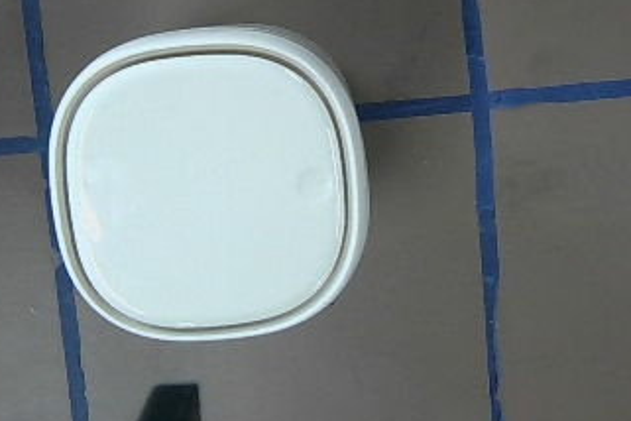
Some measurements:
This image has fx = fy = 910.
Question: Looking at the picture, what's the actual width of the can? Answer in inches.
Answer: 5.3 inches

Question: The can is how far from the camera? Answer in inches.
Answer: 15.3 inches

